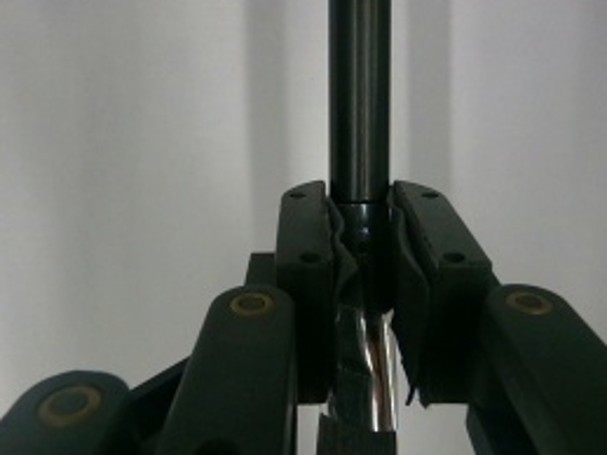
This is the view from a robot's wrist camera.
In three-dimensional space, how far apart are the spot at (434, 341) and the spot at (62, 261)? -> about 13.3 cm
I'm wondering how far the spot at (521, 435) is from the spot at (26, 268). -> about 15.6 cm
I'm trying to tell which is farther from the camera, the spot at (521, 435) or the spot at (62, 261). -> the spot at (62, 261)
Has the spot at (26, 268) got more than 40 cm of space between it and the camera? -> no
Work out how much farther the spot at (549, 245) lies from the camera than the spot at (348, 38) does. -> about 8.6 cm
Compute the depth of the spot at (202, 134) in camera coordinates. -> about 16.2 cm
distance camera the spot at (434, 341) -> about 7.9 cm
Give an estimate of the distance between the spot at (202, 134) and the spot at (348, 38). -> about 8.7 cm
